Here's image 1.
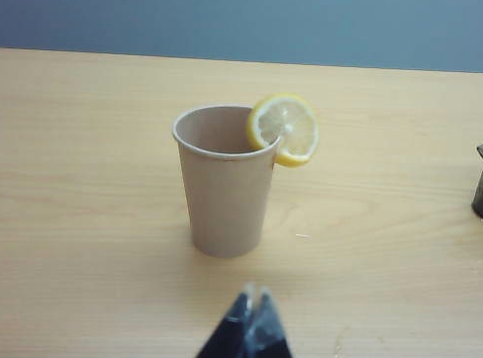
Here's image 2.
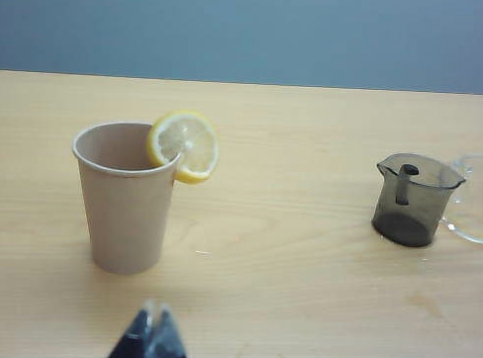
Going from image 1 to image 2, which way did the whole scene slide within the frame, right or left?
left
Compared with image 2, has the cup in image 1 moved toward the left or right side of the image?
right
